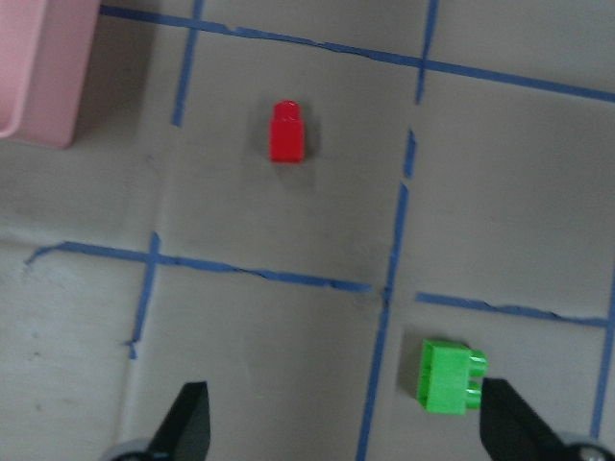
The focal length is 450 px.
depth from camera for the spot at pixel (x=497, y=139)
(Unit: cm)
It's roughly 46.1 cm from the lens.
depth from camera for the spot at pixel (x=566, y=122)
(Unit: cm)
It's roughly 46.5 cm from the lens.
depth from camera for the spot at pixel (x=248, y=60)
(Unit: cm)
It's roughly 44.8 cm from the lens.
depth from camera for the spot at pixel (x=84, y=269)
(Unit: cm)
It's roughly 43.8 cm from the lens.
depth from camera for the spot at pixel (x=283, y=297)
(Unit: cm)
It's roughly 44.8 cm from the lens.
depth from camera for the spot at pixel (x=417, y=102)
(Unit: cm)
It's roughly 45.7 cm from the lens.
